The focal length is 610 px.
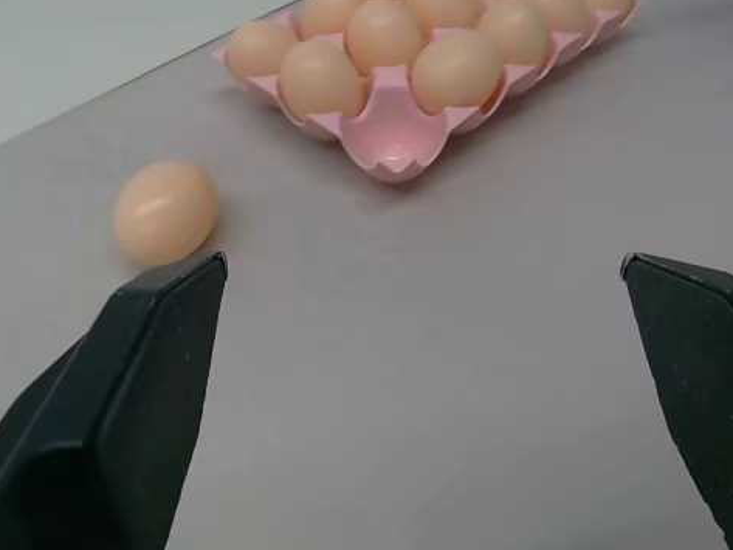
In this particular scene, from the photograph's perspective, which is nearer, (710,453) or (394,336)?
(710,453)

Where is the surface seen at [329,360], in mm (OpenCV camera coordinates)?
(-13, 30, 222)

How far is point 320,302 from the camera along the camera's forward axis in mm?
240

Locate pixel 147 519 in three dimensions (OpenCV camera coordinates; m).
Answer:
(-0.025, 0.028, 0.070)

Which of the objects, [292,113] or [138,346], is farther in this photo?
[292,113]

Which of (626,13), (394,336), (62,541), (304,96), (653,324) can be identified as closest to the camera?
(62,541)

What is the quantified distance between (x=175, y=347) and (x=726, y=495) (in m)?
0.071

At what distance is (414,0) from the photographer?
31.7 centimetres

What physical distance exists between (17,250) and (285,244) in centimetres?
11.5

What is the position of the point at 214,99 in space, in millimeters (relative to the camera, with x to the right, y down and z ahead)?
(-84, -97, 332)

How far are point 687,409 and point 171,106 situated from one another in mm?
307

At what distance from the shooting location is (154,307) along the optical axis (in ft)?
0.241

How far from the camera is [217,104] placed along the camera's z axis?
1.084 feet

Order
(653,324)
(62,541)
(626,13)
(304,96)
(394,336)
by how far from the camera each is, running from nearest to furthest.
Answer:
(62,541), (653,324), (394,336), (304,96), (626,13)

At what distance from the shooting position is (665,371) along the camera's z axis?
0.091 metres

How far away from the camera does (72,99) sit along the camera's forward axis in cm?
33.2

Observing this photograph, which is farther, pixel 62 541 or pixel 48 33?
pixel 48 33

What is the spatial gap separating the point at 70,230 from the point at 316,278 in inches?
4.48

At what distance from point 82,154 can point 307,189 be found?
4.61 inches

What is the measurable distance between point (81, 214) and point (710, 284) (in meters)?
0.260

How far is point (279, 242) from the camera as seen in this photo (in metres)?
0.262

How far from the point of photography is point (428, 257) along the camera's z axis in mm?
255

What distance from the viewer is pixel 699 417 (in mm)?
82
